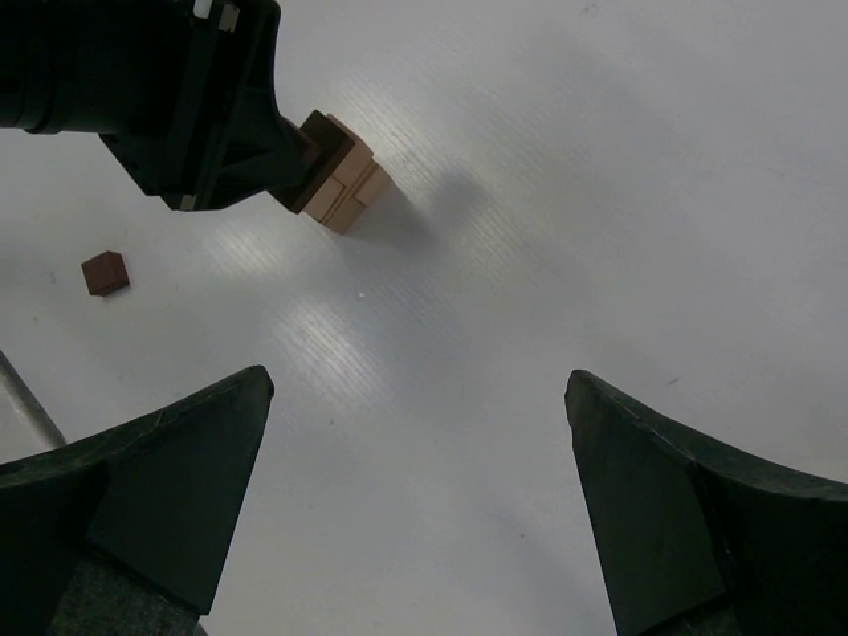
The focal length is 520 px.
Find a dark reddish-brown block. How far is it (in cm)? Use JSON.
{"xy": [104, 272], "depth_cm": 43.9}
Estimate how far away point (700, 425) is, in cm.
35.3
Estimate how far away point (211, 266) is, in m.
0.432
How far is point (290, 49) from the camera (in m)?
0.429
